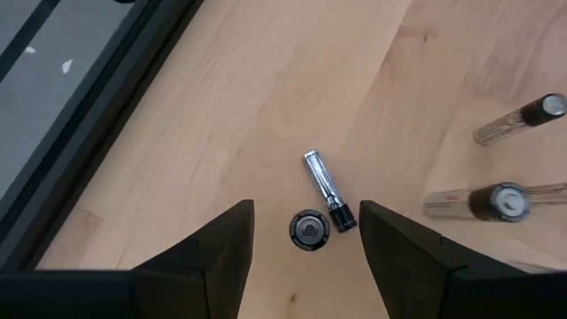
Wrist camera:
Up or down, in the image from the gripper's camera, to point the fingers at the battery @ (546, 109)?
Up

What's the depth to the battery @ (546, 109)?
Approx. 11.0 centimeters

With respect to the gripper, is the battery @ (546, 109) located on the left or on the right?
Right

